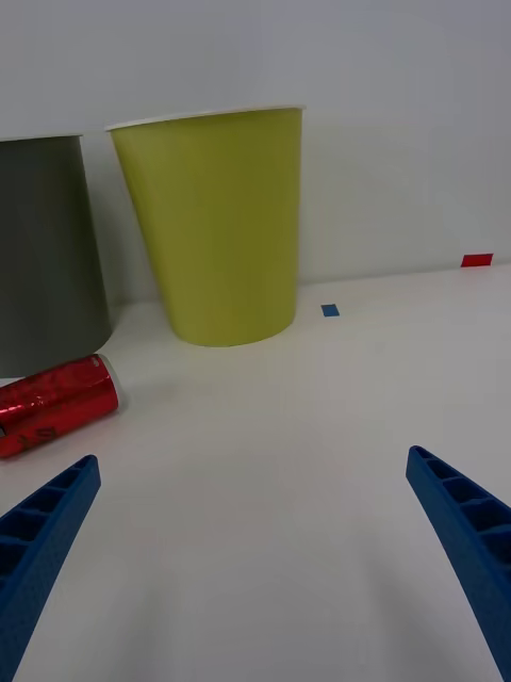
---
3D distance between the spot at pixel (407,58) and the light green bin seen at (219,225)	0.328 meters
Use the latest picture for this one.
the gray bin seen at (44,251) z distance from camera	0.405 meters
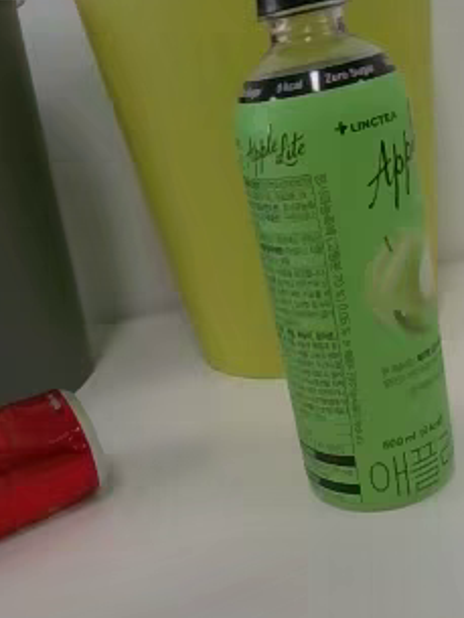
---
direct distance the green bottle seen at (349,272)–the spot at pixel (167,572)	0.137 meters
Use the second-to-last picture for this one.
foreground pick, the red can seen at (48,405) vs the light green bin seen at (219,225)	the red can
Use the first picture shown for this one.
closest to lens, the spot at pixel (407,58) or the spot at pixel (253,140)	the spot at pixel (253,140)
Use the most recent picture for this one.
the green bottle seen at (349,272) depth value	0.279 meters
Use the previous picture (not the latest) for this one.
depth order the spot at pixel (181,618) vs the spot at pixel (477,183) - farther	the spot at pixel (477,183)
